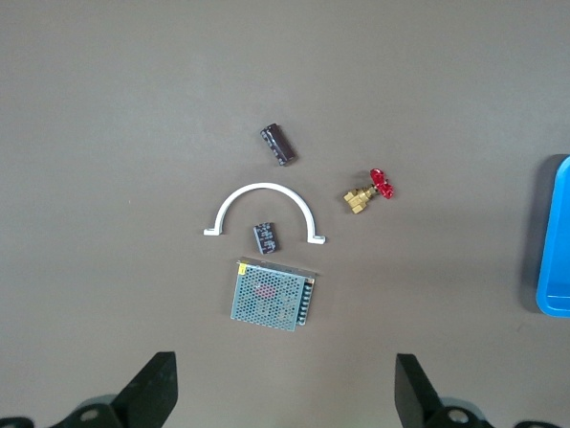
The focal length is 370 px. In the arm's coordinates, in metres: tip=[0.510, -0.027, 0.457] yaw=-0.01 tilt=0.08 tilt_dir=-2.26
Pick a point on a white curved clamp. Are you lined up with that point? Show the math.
White curved clamp: pixel (313, 238)
Spot straight below the gripper: (316, 229)
Offset right in the picture: about -0.005 m
Offset up in the picture: about -0.011 m
Picture right, in the arm's axes = (cos(yaw), sin(yaw)) = (cos(-0.01), sin(-0.01)) = (1.000, -0.010)
Picture up, in the arm's axes = (-sin(yaw), cos(yaw)) = (0.010, 1.000)
Move = offset right * picture right + offset up * picture up = -0.005 * (1.000, -0.010) + (-0.011) * (0.010, 1.000) = (-0.005, -0.011) m
Target = tip + move = (0.510, -0.027) + (-0.005, -0.011) = (0.505, -0.038) m
Length of the move = sqrt((-0.005)^2 + (-0.011)^2) = 0.012 m
Lined up (within 0.02 m)? 0.012 < 0.02, so yes
